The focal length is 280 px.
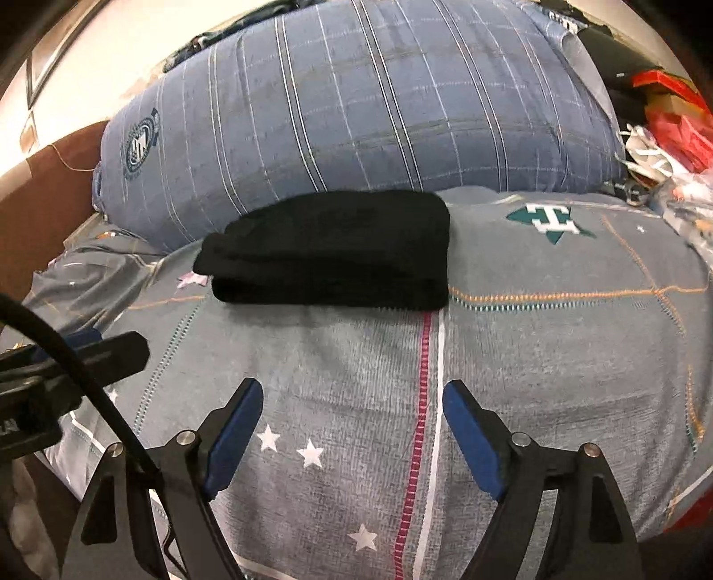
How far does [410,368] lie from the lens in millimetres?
164

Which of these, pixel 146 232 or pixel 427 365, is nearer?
pixel 427 365

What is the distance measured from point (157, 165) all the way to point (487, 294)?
65.4 cm

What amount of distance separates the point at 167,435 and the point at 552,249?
0.37 metres

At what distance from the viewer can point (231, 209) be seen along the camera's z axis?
1.518 ft

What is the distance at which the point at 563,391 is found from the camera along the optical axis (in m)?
0.12

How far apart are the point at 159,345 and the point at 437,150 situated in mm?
469

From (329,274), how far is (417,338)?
74mm

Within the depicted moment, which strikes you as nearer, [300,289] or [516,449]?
[516,449]

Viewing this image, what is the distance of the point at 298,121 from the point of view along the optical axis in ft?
1.25

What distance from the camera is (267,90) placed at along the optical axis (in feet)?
1.18

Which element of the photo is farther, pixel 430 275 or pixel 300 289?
pixel 300 289

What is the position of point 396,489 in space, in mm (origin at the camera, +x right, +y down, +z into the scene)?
(23, 95, 119)

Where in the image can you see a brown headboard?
(54, 192)

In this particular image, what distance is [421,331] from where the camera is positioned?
0.592 feet

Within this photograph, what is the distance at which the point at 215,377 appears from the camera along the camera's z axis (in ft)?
0.63

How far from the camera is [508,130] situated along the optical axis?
0.33 meters

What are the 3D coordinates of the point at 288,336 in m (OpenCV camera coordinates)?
(-0.049, 0.022, 0.205)
